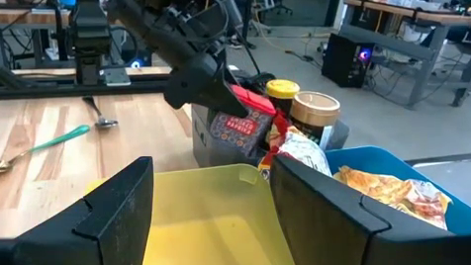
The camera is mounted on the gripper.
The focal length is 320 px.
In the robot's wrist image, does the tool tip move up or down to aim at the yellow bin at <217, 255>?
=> Down
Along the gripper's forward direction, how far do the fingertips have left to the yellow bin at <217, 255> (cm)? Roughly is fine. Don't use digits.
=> Sixteen centimetres
